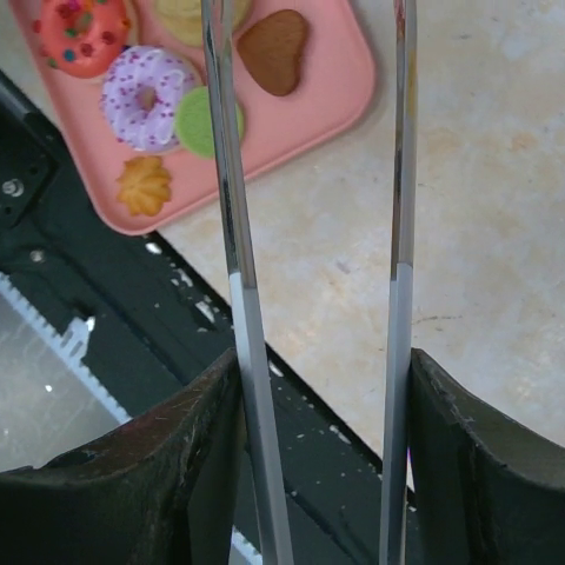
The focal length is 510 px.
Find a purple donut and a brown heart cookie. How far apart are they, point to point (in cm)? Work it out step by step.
Purple donut: at (150, 81), depth ~ 32.1 cm
Brown heart cookie: at (271, 41), depth ~ 31.7 cm
Offset across the image ~ 8.1 cm
Depth offset = 32.1 - 31.7 = 0.4 cm
Straight-line distance = sqrt(offset across the image**2 + depth offset**2) = sqrt(8.1**2 + 0.4**2) = 8.1 cm
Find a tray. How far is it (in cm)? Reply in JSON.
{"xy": [292, 123], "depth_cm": 33.0}
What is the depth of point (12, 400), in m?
0.42
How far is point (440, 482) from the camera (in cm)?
9.6
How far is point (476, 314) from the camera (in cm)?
32.0
